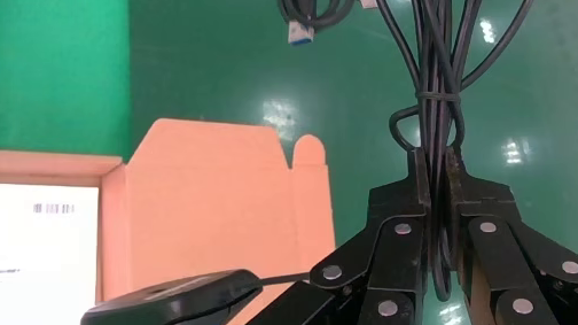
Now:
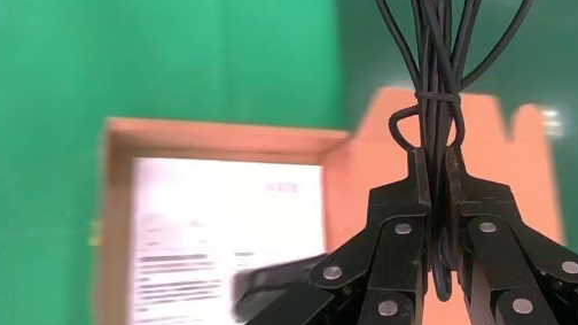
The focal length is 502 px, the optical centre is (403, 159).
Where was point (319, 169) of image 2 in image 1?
[96, 191]
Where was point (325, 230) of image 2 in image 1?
[99, 248]
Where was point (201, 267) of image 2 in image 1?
out of view
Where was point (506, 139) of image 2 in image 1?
[290, 165]
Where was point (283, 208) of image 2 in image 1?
[55, 228]
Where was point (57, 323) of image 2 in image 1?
out of view
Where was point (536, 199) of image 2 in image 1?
[317, 218]
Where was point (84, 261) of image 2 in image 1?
out of view
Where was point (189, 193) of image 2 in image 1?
out of view
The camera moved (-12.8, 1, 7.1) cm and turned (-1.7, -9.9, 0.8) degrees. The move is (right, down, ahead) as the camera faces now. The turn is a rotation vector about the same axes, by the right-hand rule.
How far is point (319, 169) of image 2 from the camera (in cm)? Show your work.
Match in image 1: (96, 191)
Lens distortion: small
With the camera's turn undone = (96, 191) rotated by (1.7, 9.9, -0.8) degrees = (205, 177)
Disparity in x = 205 − 319 = -114 px
Pixels from centre = 205 − 403 = -198 px
Depth = (focal length × move right − pixels from centre × move ahead) ÷ disparity = (502 × (-12.8) − (-198) × 7.1) ÷ (-114) = (-6425.6 − (-1405.8)) ÷ (-114) = -5019.8 ÷ (-114) = 44.0 cm
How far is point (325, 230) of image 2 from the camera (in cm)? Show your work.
Match in image 1: (99, 248)
Lens distortion: small
With the camera's turn undone = (99, 248) rotated by (1.7, 9.9, -0.8) degrees = (209, 229)
Disparity in x = 209 − 325 = -116 px
Pixels from centre = 209 − 403 = -194 px
Depth = (focal length × move right − pixels from centre × move ahead) ÷ disparity = (502 × (-12.8) − (-194) × 7.1) ÷ (-116) = (-6425.6 − (-1377.4)) ÷ (-116) = -5048.2 ÷ (-116) = 43.5 cm
